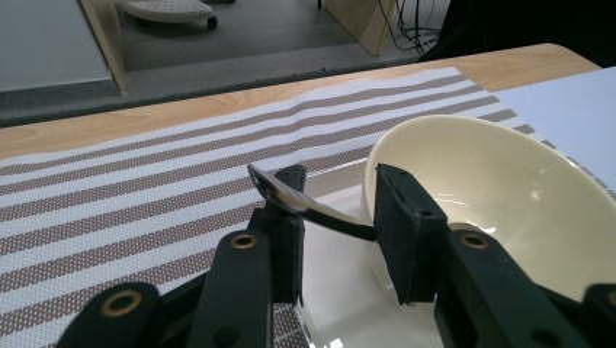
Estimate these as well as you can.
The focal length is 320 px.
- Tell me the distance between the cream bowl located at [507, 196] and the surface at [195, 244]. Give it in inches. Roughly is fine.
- 7 in.
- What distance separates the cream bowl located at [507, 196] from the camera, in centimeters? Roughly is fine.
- 18 cm.
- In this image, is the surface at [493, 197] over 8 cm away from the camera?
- Yes.
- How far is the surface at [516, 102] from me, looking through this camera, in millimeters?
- 321 mm.
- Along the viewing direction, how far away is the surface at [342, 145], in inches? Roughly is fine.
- 10 in.
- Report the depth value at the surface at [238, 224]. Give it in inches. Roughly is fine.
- 8 in.
